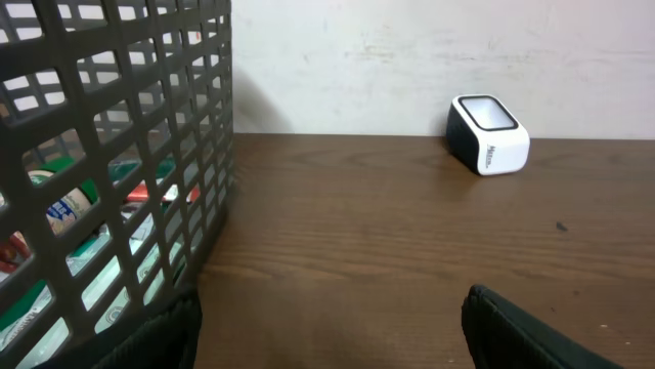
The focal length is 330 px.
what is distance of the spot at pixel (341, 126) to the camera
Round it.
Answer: about 61 cm
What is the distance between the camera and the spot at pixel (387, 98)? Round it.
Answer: about 59 cm
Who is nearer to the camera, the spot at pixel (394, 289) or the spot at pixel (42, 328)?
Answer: the spot at pixel (42, 328)
